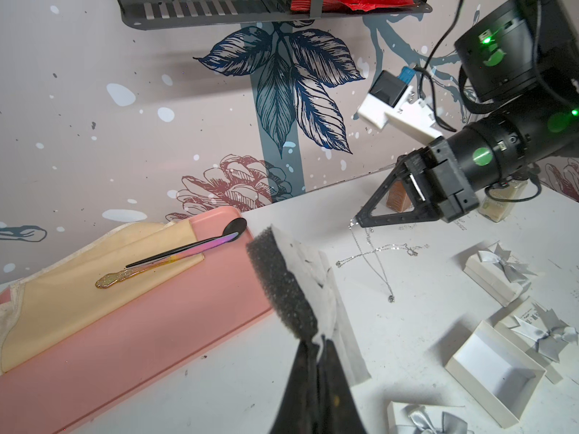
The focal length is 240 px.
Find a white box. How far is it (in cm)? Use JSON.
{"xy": [500, 375], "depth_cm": 29.7}
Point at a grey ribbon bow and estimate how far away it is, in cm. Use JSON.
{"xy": [515, 270], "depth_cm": 35.8}
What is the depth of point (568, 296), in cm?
37.3
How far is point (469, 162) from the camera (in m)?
0.216
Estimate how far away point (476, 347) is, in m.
0.321
